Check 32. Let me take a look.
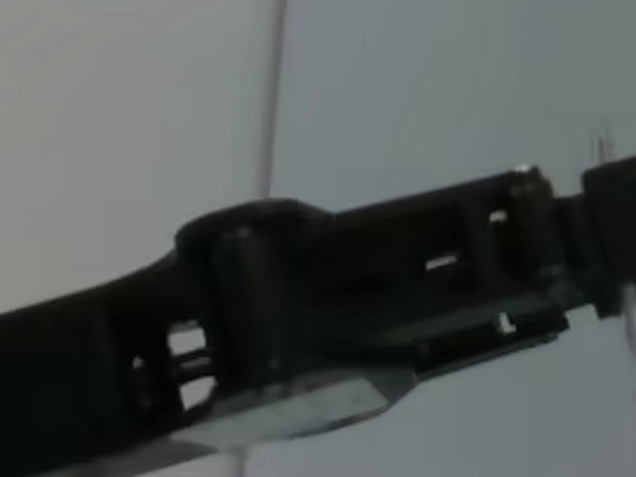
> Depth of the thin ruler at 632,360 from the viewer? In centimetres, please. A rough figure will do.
63
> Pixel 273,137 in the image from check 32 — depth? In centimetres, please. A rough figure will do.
88
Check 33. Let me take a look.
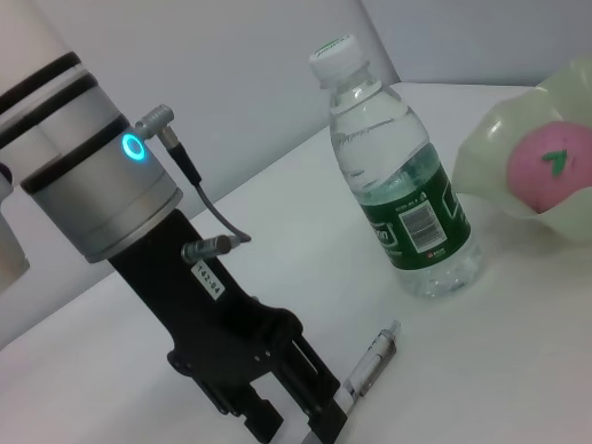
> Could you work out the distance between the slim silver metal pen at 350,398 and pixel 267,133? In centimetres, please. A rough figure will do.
52
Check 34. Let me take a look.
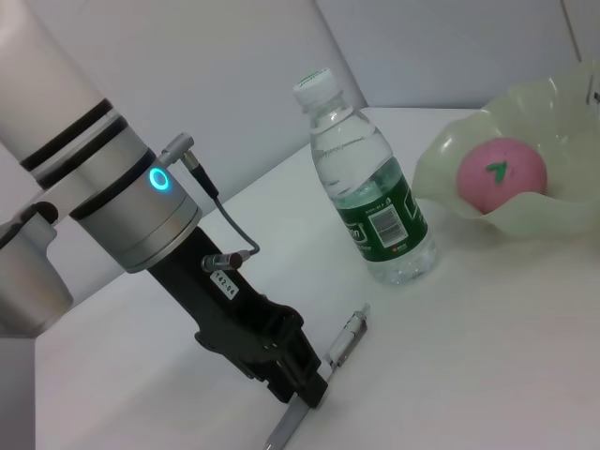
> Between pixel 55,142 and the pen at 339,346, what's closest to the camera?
pixel 55,142
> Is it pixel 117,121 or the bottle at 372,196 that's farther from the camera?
bottle at 372,196
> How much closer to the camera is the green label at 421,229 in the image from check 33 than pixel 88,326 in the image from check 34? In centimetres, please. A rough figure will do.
28
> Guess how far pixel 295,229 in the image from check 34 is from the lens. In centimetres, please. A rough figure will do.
65
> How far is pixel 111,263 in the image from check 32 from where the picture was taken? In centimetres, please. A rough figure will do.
82
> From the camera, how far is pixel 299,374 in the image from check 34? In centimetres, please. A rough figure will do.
36
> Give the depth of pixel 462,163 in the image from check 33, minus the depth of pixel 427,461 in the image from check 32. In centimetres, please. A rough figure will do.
-24
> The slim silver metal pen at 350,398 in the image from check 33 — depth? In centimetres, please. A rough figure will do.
41
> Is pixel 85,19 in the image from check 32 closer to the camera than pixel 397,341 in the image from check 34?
No.
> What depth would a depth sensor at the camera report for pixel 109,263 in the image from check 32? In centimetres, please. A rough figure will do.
82
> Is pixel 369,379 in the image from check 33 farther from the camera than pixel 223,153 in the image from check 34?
No.
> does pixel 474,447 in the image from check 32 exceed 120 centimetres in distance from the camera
No.
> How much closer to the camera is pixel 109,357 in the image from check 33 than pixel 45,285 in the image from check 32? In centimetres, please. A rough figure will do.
17
